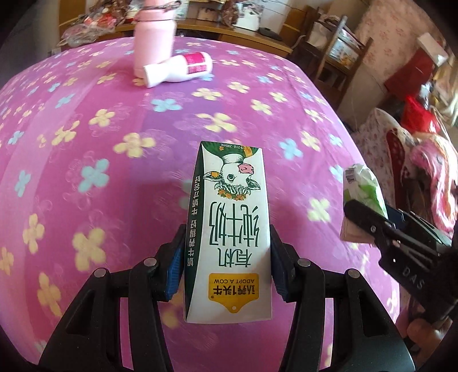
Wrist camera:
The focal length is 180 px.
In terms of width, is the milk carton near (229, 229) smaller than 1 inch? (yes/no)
no
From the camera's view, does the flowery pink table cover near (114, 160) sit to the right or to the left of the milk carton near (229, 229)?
left
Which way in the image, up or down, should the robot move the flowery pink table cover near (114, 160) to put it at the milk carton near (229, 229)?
down
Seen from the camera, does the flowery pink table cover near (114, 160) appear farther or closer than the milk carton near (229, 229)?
farther
